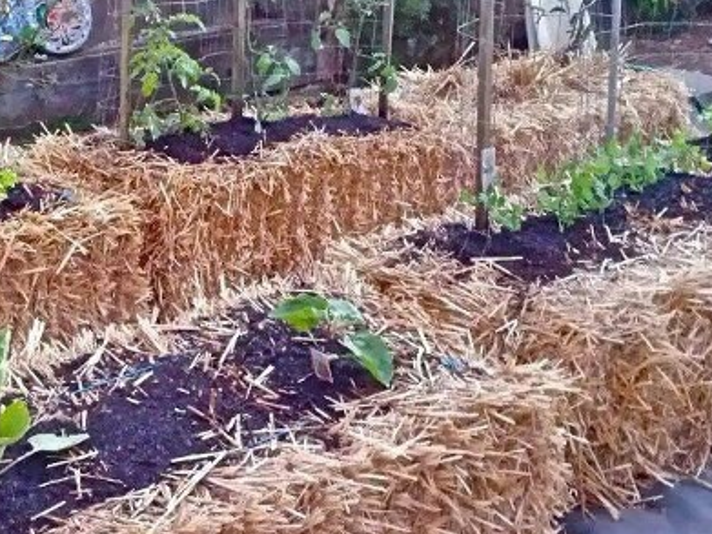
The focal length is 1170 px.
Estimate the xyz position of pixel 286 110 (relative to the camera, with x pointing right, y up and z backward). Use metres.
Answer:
(-0.26, 0.59, -4.37)

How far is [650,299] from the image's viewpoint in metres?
2.75

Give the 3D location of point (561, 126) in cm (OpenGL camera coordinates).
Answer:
(81, 55, -470)

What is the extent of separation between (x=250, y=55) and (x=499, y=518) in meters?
3.27

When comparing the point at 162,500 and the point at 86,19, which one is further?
the point at 86,19

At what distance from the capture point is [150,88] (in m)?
3.83

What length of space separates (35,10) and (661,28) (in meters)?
4.27

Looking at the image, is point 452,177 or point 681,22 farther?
point 681,22

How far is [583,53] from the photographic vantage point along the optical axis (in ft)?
17.4

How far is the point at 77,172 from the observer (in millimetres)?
3682

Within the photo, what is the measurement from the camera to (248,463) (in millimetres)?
1975

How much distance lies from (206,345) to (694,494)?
1234 mm

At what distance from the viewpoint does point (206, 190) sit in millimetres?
3634

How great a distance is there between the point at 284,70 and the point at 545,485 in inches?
92.4

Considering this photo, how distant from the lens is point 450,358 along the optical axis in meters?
2.38

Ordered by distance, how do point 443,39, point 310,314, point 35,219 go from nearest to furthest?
1. point 310,314
2. point 35,219
3. point 443,39

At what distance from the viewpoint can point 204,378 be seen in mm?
2264

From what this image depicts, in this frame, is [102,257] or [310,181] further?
[310,181]

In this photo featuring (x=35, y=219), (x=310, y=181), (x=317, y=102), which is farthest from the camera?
(x=317, y=102)

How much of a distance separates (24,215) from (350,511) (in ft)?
4.97

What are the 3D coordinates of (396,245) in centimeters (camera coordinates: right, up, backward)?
(10, 6, -296)

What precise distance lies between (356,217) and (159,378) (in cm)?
195

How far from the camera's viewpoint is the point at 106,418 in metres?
2.10
